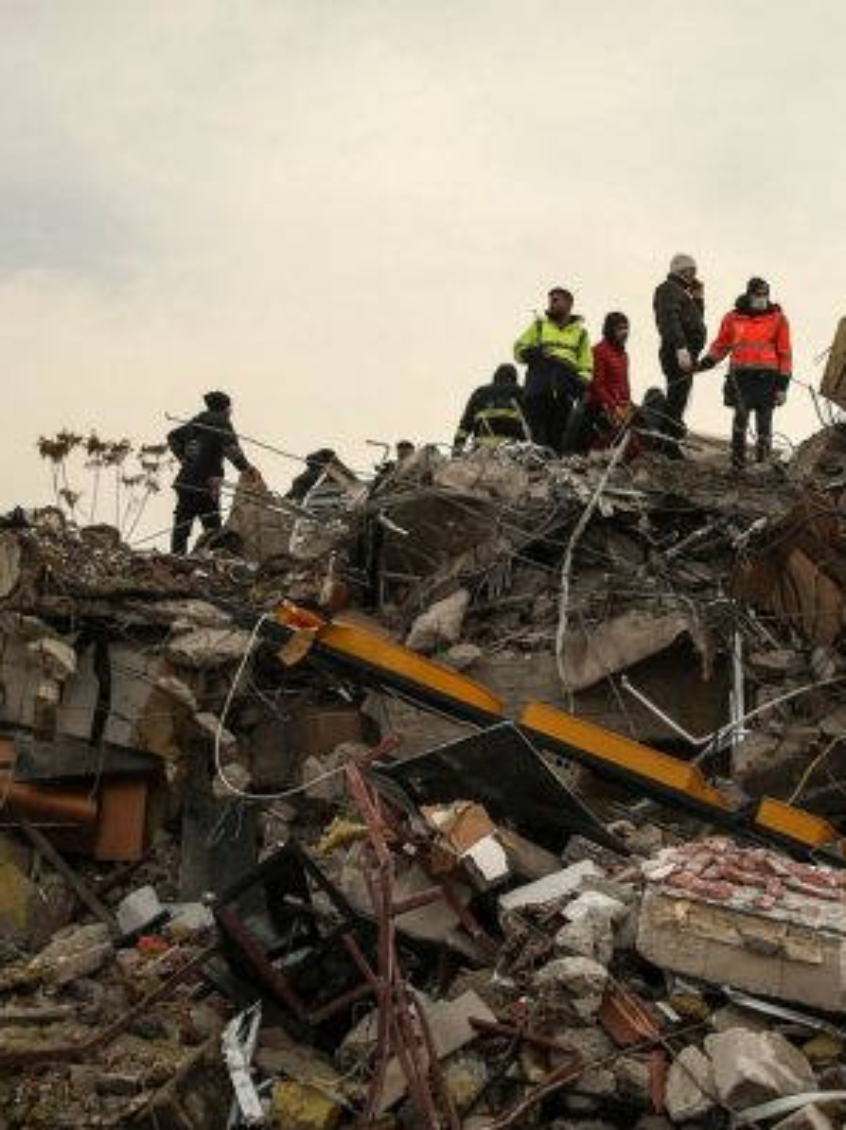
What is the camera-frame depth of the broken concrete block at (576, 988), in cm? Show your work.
Edge pixels: (533, 980), (611, 980)
Actual size across the line of sight ≈ 27.7 cm
Apparent size = 611 − 533 = 78 px
Focal length ≈ 1440 px
Distance = focal length × actual size ÷ apparent size = 1440 × 27.7 ÷ 78 = 511.4 cm
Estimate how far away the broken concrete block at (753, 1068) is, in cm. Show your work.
Edge pixels: (710, 1084), (807, 1059)
Actual size across the line of sight ≈ 33.0 cm
Apparent size = √((807 − 710)² + (1084 − 1059)²) = 100 px
Distance = focal length × actual size ÷ apparent size = 1440 × 33.0 ÷ 100 = 475.2 cm
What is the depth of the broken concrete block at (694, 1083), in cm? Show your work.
Edge pixels: (690, 1045), (690, 1120)
Actual size across the line of sight ≈ 24.8 cm
Apparent size = 1120 − 1045 = 75 px
Distance = focal length × actual size ÷ apparent size = 1440 × 24.8 ÷ 75 = 476.2 cm
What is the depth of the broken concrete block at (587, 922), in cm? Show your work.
Edge pixels: (599, 891), (583, 956)
Actual size across the line of sight ≈ 26.0 cm
Apparent size = √((599 − 583)² + (956 − 891)²) = 67 px
Distance = focal length × actual size ÷ apparent size = 1440 × 26.0 ÷ 67 = 558.8 cm
